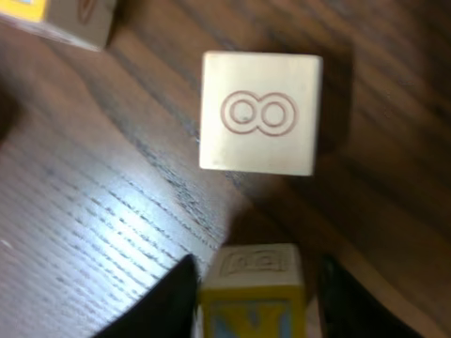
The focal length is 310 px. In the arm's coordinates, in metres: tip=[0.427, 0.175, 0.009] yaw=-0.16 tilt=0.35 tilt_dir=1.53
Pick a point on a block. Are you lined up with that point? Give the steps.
Block: at (260, 95)
Spot straight below the gripper: (252, 279)
Gap right in the picture ≈ 0.002 m
Gap up in the picture ≈ 0.054 m
Picture right, in the arm's axes = (cos(yaw), sin(yaw)) = (cos(-0.16), sin(-0.16)) = (0.987, -0.159)
Picture up, in the arm's axes = (-sin(yaw), cos(yaw)) = (0.159, 0.987)
Move = gap right × picture right + gap up × picture up = 0.002 × (0.987, -0.159) + 0.054 × (0.159, 0.987) = (0.011, 0.053) m
Goal = tip + move = (0.427, 0.175) + (0.011, 0.053) = (0.438, 0.228) m
Distance to move = √(0.011² + 0.053²) = 0.054 m
Lined up (within 0.02 m)? 0.054 ≥ 0.02, so no
